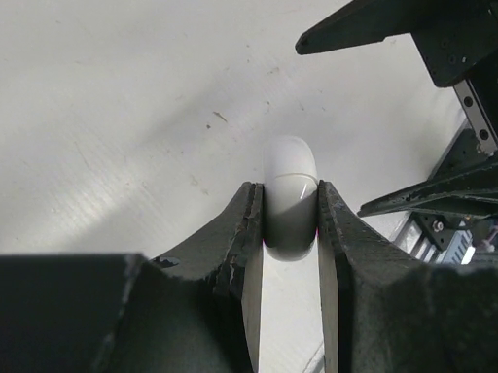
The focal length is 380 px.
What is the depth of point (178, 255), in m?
0.077
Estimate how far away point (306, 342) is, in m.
0.362
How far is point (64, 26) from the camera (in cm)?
30.3
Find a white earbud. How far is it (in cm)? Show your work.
Pixel: (290, 174)
Edge pixels: (290, 136), (290, 260)
Size in pixels = 260 - 136 = 124 px
Real size ≈ 4.7 cm
Depth = focal length · real size / size in pixels = 380 · 4.7 / 124 = 14.4 cm
